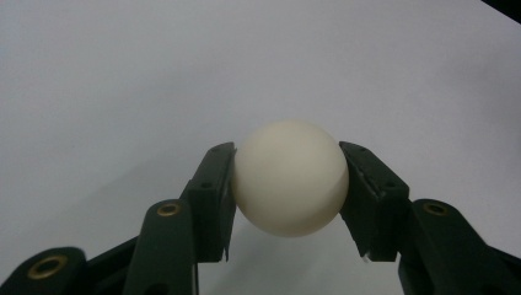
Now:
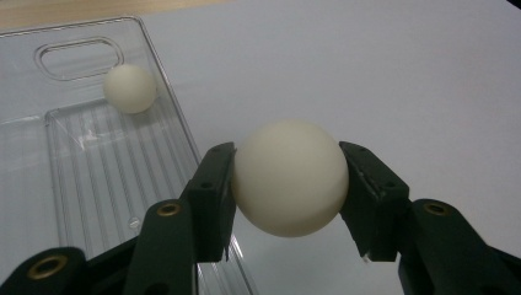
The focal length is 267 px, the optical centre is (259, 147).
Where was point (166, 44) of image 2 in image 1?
out of view
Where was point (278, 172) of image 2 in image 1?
moved
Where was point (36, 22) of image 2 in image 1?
out of view
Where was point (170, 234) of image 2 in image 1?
on the gripper
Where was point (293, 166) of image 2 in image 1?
moved
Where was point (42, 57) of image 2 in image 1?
out of view
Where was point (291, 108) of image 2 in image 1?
[76, 131]
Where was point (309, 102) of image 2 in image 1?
[111, 114]
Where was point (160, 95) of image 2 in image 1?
out of view
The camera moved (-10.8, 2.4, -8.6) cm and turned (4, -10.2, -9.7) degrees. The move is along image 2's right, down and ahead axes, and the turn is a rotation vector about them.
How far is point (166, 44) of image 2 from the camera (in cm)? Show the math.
Same point in image 1: out of view, so can't triangulate
Depth ≈ 28.3 cm
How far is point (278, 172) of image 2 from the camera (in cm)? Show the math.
Same point in image 1: it moved, so can't triangulate
Depth ≈ 6.6 cm
